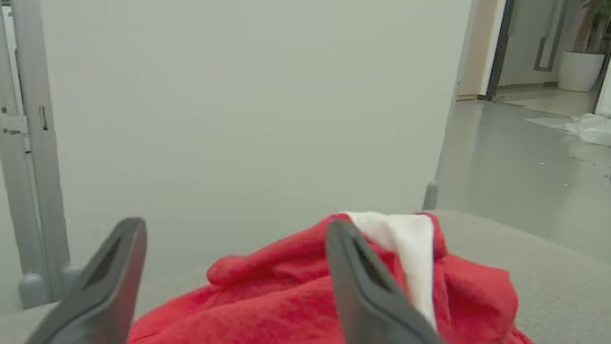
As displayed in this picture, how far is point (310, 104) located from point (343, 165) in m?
0.17

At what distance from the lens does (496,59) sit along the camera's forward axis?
462.2 cm

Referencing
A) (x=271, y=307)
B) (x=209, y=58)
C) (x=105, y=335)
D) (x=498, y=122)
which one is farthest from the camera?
(x=498, y=122)

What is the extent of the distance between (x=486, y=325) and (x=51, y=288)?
2.175ft

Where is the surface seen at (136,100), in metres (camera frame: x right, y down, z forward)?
(-0.260, -0.112, 0.656)

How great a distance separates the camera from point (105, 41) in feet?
1.98

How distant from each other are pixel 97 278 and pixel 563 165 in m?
2.84

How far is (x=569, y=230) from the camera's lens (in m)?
1.74

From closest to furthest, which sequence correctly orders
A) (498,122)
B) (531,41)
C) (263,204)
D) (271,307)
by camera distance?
1. (271,307)
2. (263,204)
3. (498,122)
4. (531,41)

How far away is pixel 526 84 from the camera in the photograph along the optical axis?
5.09 meters

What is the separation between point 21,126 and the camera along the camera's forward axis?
0.56 m

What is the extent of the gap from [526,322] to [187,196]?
1.755 ft

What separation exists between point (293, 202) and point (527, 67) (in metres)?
4.78

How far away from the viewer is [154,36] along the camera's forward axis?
0.65 metres

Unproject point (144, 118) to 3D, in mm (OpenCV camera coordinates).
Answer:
(-253, -86, 670)

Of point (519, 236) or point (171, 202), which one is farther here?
point (171, 202)

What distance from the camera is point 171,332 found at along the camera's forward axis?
220mm

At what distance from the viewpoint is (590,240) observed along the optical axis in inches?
66.06

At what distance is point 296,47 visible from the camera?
32.58 inches

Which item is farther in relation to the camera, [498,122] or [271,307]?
[498,122]

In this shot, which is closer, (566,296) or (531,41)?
(566,296)

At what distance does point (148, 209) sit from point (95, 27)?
29.5 centimetres

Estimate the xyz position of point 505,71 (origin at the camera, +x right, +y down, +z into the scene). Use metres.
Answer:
(1.941, -0.978, 4.807)
